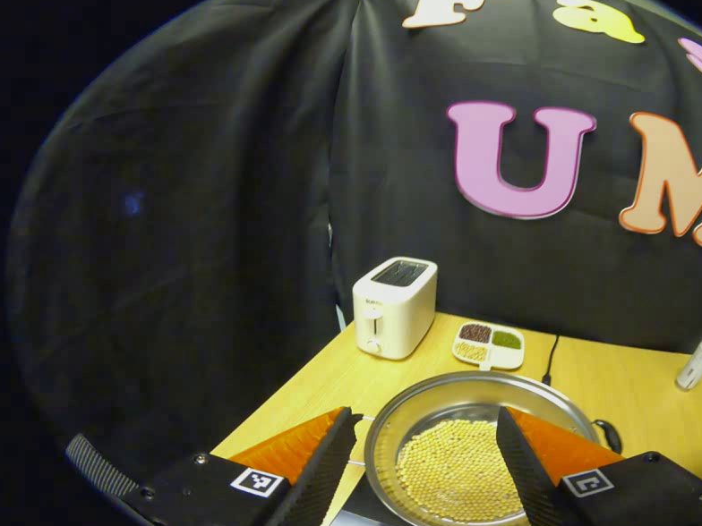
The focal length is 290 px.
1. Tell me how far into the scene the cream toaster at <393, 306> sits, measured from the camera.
20.1 inches.
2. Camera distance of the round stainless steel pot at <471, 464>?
9.7 inches.
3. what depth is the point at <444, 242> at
27.0 inches.
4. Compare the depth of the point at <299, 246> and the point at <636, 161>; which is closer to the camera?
The point at <636, 161>.
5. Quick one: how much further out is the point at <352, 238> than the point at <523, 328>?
8.7 inches.
